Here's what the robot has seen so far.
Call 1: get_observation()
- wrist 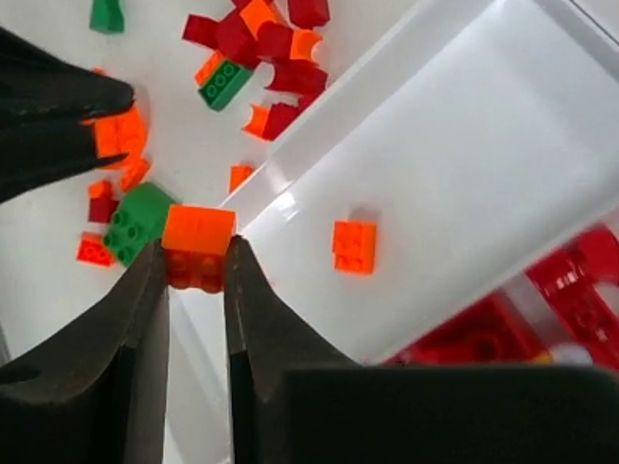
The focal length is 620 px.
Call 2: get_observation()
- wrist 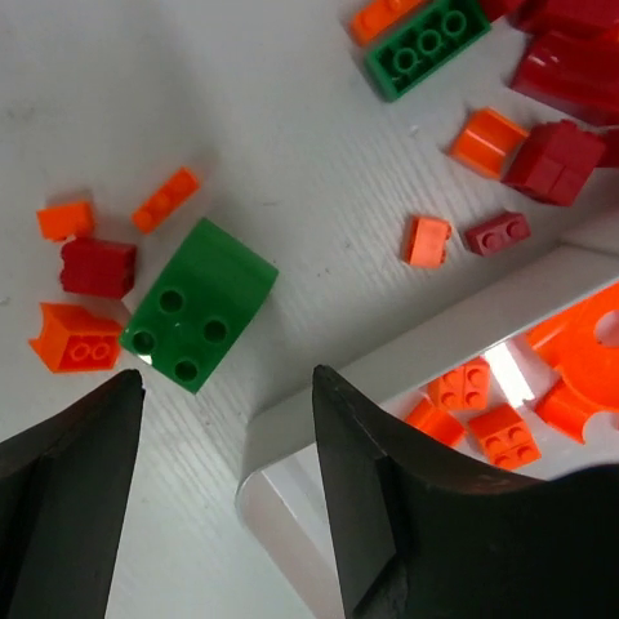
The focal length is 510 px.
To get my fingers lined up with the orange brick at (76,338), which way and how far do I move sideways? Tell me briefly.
49 millimeters to the left, more or less.
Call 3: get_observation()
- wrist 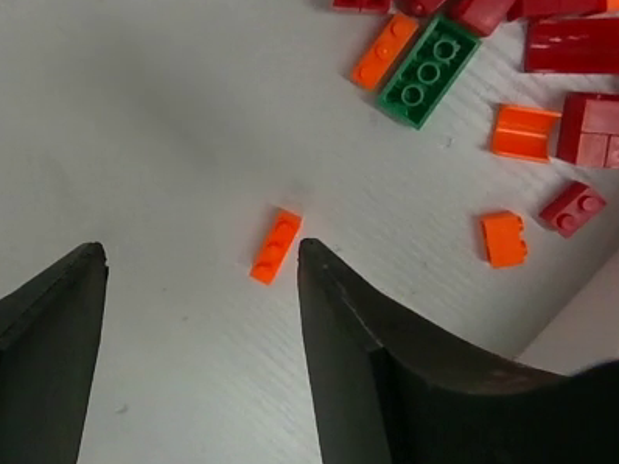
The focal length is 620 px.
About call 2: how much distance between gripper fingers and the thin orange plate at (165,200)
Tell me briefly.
The thin orange plate at (165,200) is 59 millimeters away.
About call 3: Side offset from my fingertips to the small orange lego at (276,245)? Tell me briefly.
I'd say 23 millimeters to the right.
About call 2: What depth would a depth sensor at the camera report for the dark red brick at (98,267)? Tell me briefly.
The depth is 162 millimeters.
